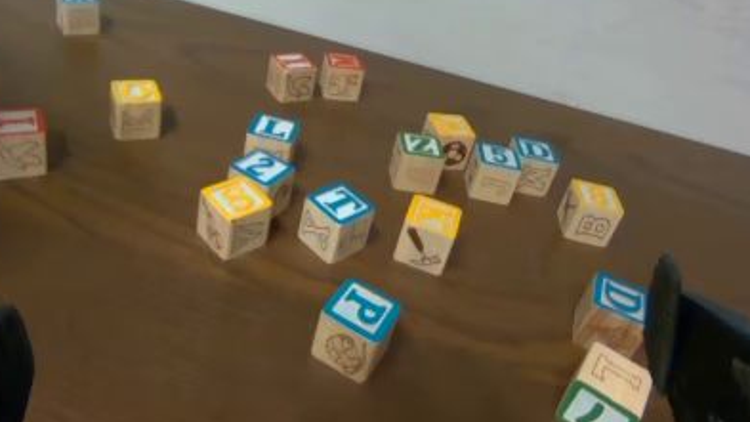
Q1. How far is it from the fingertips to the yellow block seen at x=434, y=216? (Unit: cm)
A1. 27.4

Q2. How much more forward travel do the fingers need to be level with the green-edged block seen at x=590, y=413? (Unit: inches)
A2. 5.3

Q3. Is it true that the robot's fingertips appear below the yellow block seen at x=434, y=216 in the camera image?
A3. yes

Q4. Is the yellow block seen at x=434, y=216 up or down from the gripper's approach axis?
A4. down

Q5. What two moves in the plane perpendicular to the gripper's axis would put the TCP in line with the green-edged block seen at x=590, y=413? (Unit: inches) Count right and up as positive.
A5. [+4.7, -6.5]

